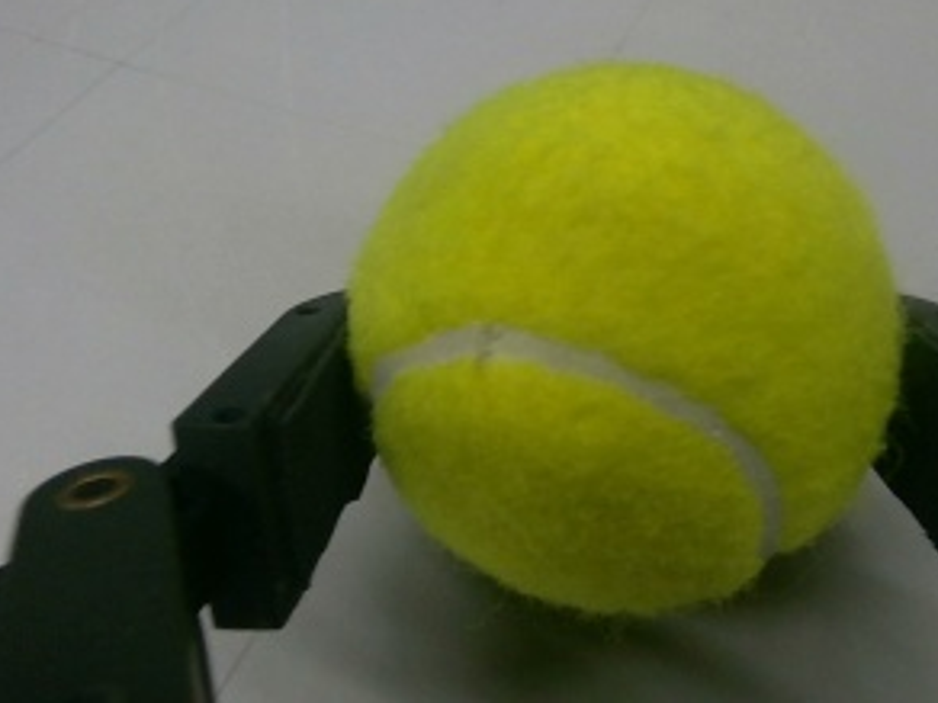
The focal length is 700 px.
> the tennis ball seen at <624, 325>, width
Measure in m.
0.052m.
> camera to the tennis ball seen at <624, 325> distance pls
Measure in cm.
5.6cm.
